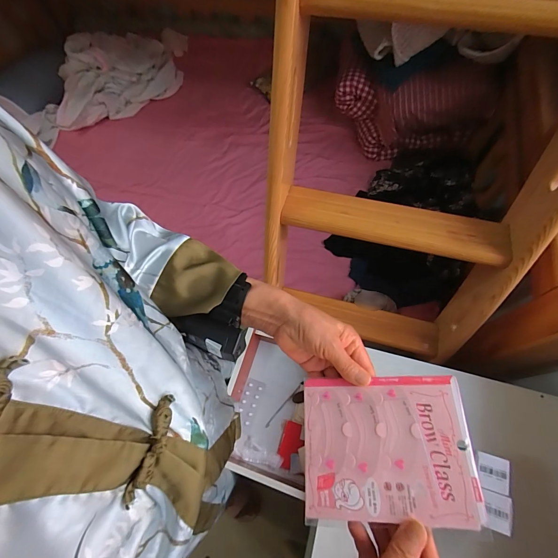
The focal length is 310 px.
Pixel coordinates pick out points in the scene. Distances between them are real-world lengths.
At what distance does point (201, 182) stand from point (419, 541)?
1.155m

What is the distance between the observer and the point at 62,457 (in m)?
0.204

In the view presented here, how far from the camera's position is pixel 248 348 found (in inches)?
28.34

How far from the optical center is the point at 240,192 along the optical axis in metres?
1.109

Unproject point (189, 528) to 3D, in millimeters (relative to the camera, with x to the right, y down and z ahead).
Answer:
(-76, 214, 266)

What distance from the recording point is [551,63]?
0.758 m

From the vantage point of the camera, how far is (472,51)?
2.668 ft

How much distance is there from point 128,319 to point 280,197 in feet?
1.027

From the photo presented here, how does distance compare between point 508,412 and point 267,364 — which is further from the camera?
point 267,364

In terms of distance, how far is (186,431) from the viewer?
0.931ft

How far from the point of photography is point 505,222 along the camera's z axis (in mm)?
495

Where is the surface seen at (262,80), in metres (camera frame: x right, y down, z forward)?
(-0.066, -0.785, 1.226)

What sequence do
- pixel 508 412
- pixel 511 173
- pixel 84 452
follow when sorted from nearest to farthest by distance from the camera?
1. pixel 84 452
2. pixel 508 412
3. pixel 511 173

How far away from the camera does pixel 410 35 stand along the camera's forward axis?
33.06 inches

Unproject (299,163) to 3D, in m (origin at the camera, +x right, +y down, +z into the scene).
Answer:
(0.075, -0.426, 1.143)

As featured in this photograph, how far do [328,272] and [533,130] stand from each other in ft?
2.097

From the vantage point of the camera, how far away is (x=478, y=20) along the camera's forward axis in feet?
1.049

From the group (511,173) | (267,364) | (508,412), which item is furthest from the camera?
(511,173)

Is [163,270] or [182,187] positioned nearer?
[163,270]

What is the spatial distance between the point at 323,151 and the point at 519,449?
3.305 feet

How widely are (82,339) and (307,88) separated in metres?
1.326

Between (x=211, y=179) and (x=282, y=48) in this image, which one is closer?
(x=282, y=48)

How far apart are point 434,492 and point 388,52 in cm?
108.1
